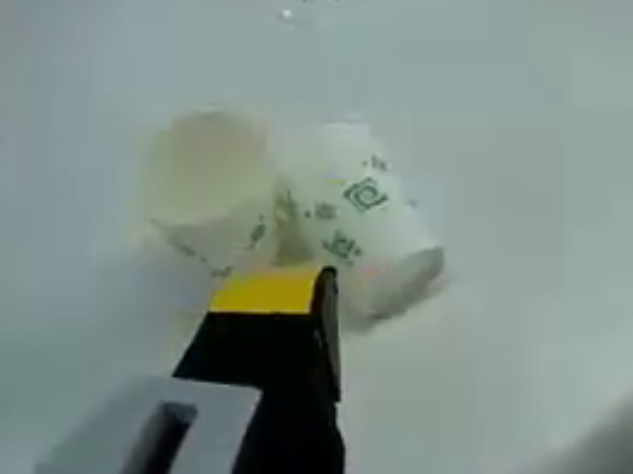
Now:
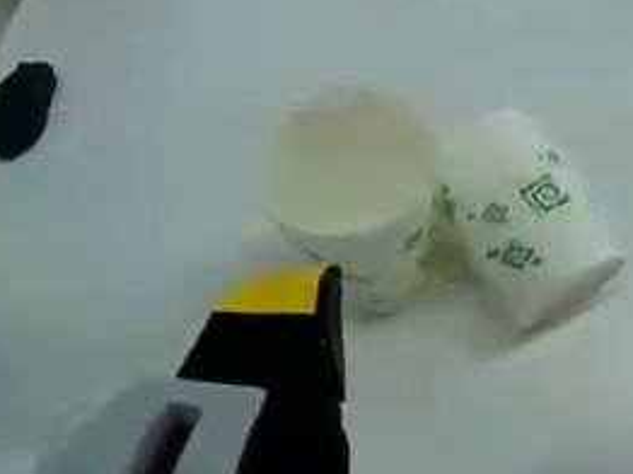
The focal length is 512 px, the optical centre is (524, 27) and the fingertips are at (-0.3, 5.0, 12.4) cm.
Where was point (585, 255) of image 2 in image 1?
[404, 246]
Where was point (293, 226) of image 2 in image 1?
[162, 224]
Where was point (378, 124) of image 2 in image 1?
[225, 136]
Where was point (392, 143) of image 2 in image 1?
[237, 152]
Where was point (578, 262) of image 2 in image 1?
[397, 252]
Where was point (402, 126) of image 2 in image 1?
[245, 137]
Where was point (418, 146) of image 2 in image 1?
[258, 154]
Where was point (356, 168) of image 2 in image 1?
[209, 174]
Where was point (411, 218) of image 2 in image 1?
[250, 216]
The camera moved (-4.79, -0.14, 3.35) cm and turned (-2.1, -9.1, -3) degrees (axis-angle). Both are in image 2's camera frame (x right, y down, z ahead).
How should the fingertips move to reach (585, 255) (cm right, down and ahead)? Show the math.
Same point in image 1: (404, 246)
Lens distortion: too large to triangulate
Estimated depth ~ 18.3 cm
Right of the camera ~ 2.4 cm
Down from the camera ~ 8.8 cm
Offset = (right, down, depth) - fingertips = (2.4, 8.8, 18.3) - (-0.3, 5.0, 12.4) = (2.7, 3.8, 5.9) cm
Between the fingers? no
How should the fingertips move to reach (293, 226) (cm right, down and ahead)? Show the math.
Same point in image 1: (162, 224)
Lens distortion: too large to triangulate
Estimated depth ~ 15.0 cm
Right of the camera ~ -7.7 cm
Down from the camera ~ 6.6 cm
Offset = (right, down, depth) - fingertips = (-7.7, 6.6, 15.0) - (-0.3, 5.0, 12.4) = (-7.4, 1.6, 2.6) cm
Between the fingers? no
